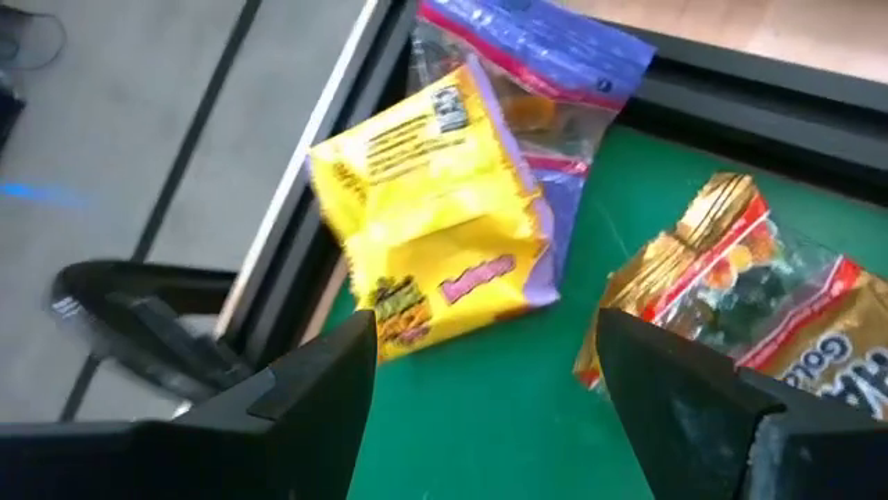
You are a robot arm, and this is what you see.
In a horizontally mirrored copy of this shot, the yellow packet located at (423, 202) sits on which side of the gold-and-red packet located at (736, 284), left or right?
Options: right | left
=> right
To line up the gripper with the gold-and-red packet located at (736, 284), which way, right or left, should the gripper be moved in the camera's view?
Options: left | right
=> right
